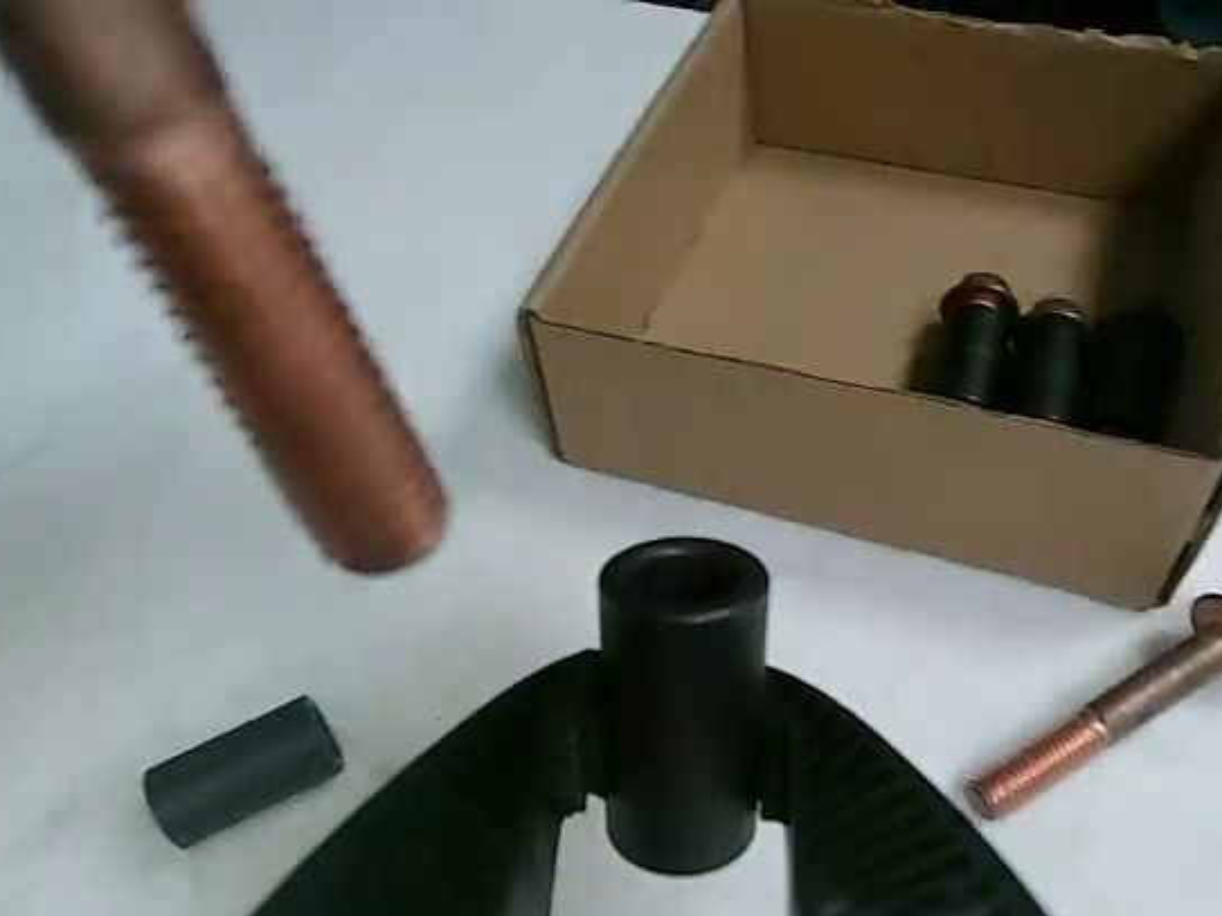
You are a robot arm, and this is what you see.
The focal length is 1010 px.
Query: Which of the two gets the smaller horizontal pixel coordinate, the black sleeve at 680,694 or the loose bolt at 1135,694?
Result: The black sleeve.
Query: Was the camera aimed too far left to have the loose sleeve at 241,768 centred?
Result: No.
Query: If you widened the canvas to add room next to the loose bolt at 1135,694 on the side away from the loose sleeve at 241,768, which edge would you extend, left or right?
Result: Right.
